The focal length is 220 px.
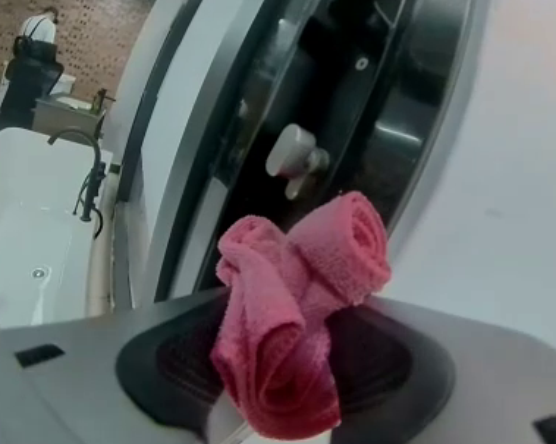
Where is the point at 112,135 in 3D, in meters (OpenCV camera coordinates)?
(-1.972, -0.942, 2.134)

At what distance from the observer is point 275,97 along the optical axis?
125 millimetres

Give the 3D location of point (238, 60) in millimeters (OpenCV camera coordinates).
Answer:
(-32, -123, 141)

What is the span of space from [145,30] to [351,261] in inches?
125.07

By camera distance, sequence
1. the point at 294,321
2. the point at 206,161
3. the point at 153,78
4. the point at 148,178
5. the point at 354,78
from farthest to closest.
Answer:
the point at 153,78, the point at 148,178, the point at 206,161, the point at 354,78, the point at 294,321

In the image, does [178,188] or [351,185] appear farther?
[178,188]

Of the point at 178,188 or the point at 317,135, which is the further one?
the point at 178,188

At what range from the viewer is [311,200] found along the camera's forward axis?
0.431ft

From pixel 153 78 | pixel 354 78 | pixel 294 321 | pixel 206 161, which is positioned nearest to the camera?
pixel 294 321

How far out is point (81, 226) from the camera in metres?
0.63

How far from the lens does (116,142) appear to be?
2.17 meters

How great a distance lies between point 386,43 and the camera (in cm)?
9.5

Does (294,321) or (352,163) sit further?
(352,163)

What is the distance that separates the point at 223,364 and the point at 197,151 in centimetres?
14.3

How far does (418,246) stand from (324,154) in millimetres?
79

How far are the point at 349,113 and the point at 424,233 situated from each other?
8.4 cm

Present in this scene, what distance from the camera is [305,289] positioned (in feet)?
0.31

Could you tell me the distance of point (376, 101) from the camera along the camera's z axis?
0.11 m

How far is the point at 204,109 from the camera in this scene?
0.536 ft

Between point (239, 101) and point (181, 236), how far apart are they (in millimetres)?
123

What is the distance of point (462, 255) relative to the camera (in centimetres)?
10.3

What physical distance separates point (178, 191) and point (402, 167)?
16.9 cm

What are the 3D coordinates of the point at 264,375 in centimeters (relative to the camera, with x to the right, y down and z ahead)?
(-0.6, 6.7, 8.9)
